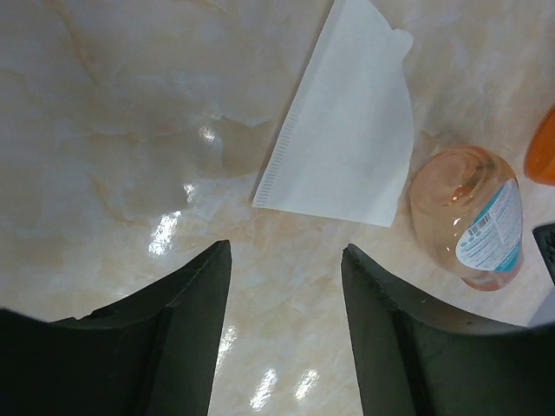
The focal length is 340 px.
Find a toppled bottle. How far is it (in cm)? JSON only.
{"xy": [468, 217], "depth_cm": 22.0}
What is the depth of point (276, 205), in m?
0.190
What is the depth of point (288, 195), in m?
0.192
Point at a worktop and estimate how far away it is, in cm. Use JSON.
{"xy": [104, 130], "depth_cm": 12.9}
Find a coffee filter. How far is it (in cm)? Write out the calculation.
Pixel: (347, 130)
Endpoints: (320, 216), (395, 29)
Span in pixels = √((395 − 320)² + (216 − 29)²) = 201 px
True span ≈ 11.3 cm
Distance = focal length × true span / span in pixels = 340 × 11.3 / 201 = 19.1 cm
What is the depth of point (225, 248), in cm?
14.2
